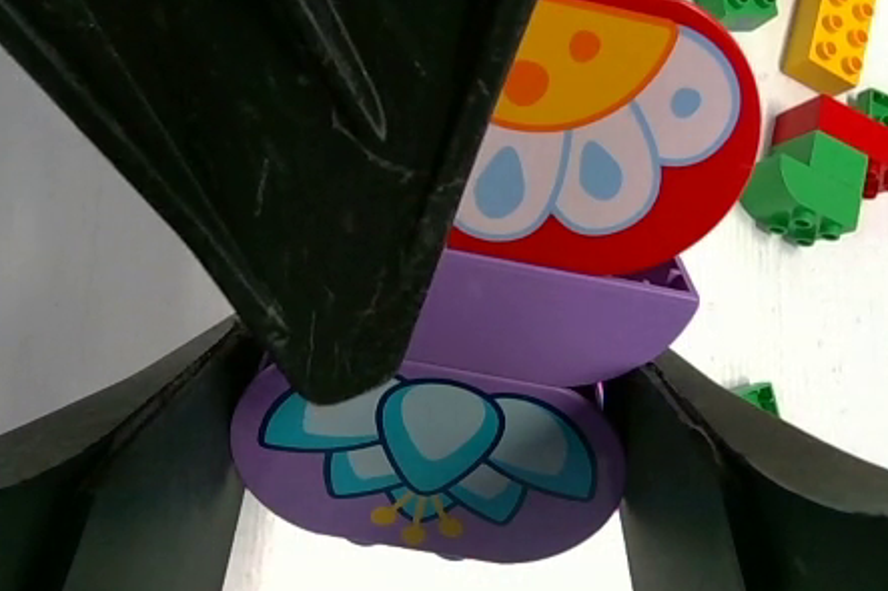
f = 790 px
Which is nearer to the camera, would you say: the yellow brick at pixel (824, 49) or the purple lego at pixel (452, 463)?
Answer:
the purple lego
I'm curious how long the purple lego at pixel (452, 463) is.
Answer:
2.4 inches
